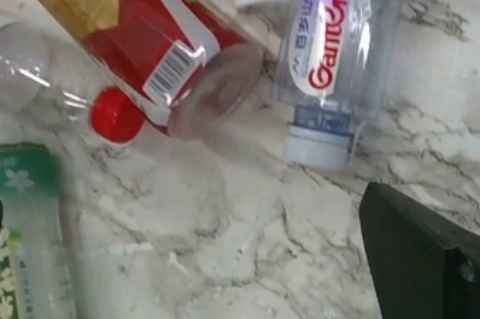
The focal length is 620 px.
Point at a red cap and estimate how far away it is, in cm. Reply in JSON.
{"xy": [118, 118], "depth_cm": 35.4}
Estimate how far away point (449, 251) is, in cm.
9.7
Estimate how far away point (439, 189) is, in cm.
31.5
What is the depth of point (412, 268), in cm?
11.3
